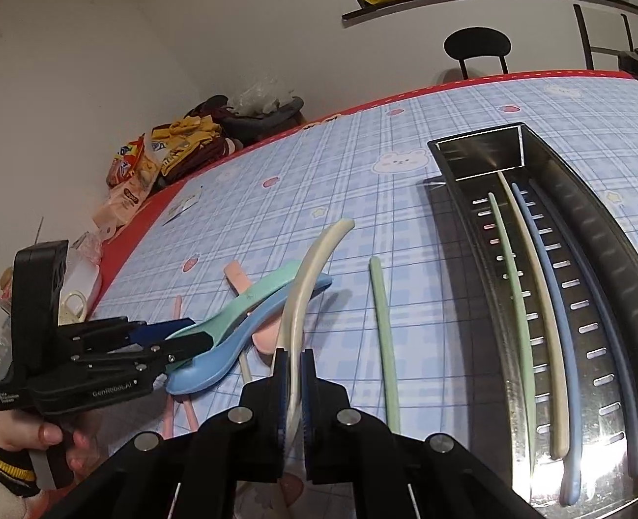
distance from camera to the mug at (73, 304)?
A) 36 cm B) 56 cm
Answer: A
What's the depth of the green chopstick at (385, 336) in this frame?
A) 35 cm B) 9 cm C) 17 cm D) 4 cm
Answer: C
Depth estimate for the cream spoon at (319, 257), please.
A) 3 cm B) 31 cm C) 7 cm D) 14 cm
Answer: D
Give the depth of the point at (288, 497) relative to the camera.
A) 3 cm B) 7 cm C) 4 cm D) 12 cm
Answer: D
Tell me the depth offset from the point at (326, 349) to the point at (149, 239).
A) 13 cm B) 52 cm C) 20 cm D) 32 cm
Answer: D
Find the real distance, not the image one, between the mug at (73, 304) and the cream spoon at (319, 257).
A) 45 cm B) 29 cm
Answer: A
